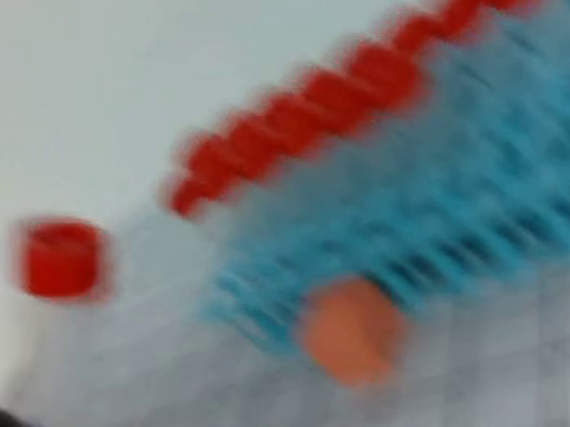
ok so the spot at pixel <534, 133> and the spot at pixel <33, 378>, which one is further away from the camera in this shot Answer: I think the spot at pixel <33, 378>.
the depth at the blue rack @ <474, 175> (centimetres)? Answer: 45.0 centimeters or so.
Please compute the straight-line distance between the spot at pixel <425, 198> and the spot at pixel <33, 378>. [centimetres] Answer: Close to 41.6 centimeters.
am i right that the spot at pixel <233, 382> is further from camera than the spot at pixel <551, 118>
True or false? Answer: True
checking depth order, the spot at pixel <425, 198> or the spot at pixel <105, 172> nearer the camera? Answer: The nearer one is the spot at pixel <425, 198>.
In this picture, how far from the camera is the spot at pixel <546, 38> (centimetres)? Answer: The spot at pixel <546, 38> sits about 45.0 centimeters away.
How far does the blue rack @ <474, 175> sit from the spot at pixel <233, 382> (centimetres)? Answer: 20.2 centimeters
